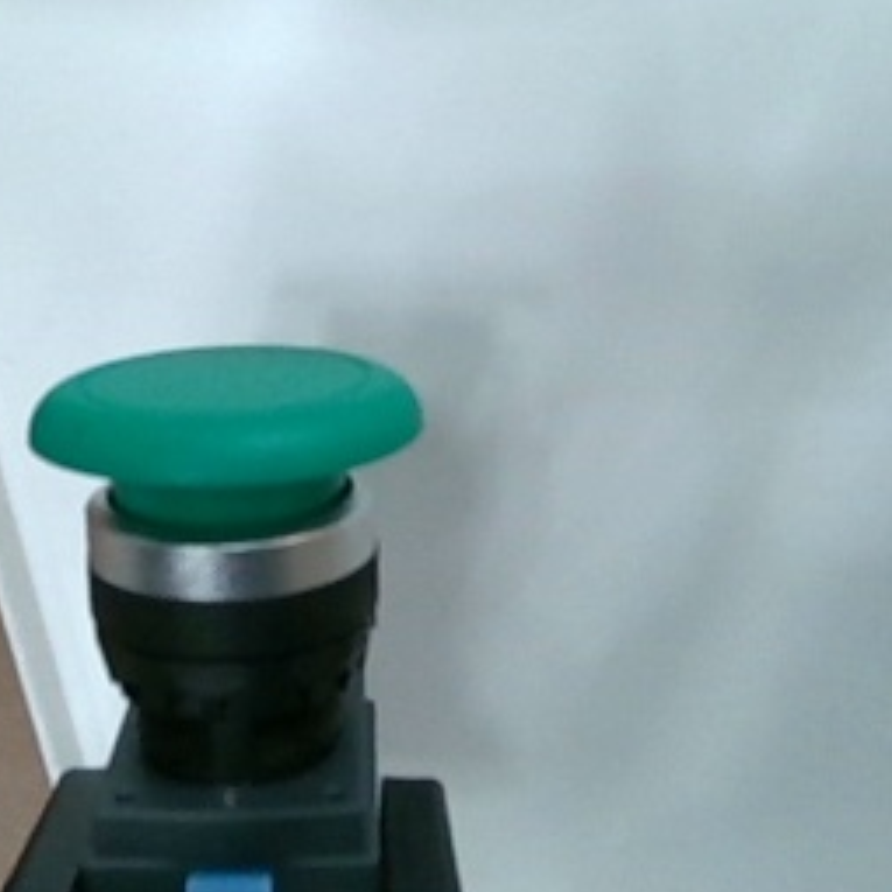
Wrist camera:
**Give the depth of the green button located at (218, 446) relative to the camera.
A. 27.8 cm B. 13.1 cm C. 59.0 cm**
B

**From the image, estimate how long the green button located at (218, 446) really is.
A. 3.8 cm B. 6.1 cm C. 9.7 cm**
A

